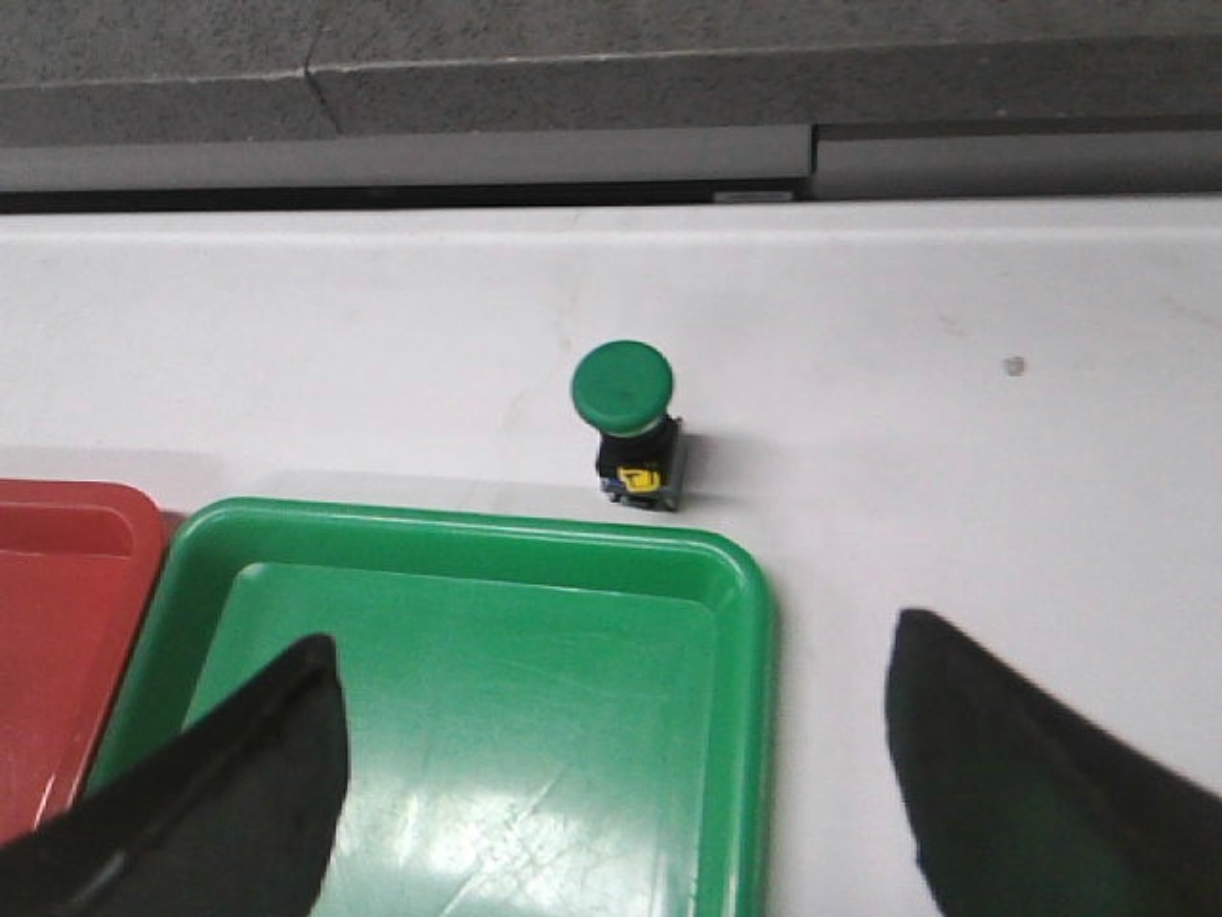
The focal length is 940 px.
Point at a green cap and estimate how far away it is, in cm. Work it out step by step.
Pixel: (621, 381)
Edges: (588, 422), (658, 351)
Span in the image = √((658 − 588)² + (422 − 351)²) = 100 px
Physical span ≈ 3.7 cm
Distance = focal length × physical span / span in the image = 940 × 3.7 / 100 = 34.8 cm
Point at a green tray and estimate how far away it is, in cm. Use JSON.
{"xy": [558, 682], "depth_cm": 36.8}
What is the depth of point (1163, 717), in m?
0.331
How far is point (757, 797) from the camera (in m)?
0.313
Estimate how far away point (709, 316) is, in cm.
44.4
